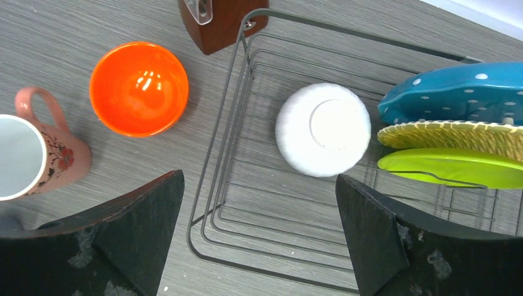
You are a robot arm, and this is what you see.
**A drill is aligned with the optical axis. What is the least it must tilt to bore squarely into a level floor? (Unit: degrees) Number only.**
5

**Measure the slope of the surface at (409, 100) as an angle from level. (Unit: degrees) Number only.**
87

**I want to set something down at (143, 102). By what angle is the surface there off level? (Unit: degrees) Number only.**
2

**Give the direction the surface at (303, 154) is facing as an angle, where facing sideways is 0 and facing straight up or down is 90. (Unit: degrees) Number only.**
42

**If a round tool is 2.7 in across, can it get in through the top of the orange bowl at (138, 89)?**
Yep.

